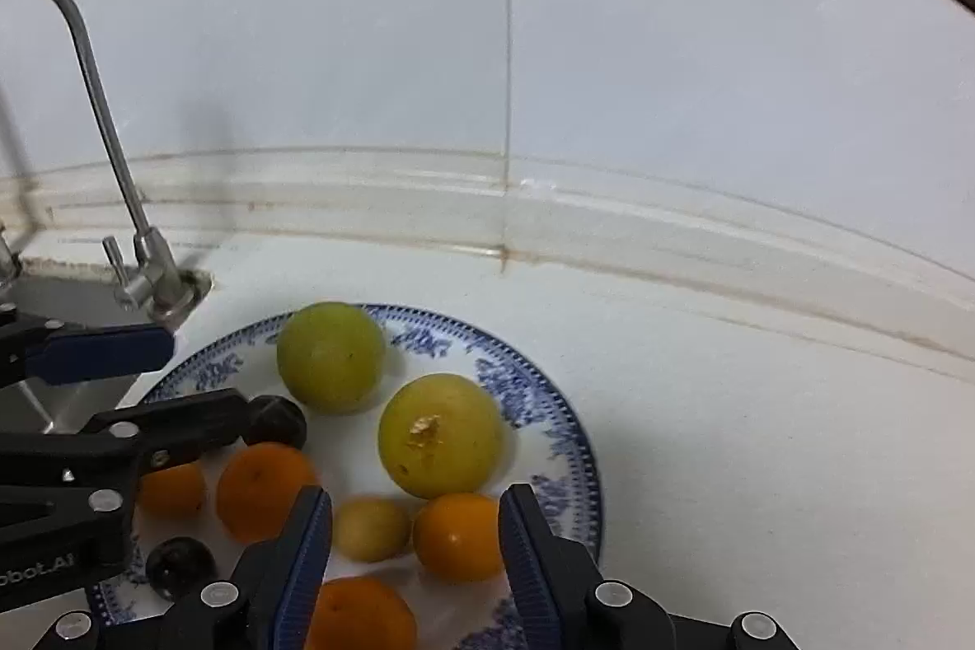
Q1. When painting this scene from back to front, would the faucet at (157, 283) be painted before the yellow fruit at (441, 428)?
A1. Yes

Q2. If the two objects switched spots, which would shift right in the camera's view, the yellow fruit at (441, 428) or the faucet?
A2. The faucet

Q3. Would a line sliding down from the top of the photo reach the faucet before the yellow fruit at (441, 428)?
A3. Yes

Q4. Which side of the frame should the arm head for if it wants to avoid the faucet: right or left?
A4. Right

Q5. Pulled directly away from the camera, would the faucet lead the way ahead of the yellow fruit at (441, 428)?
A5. Yes

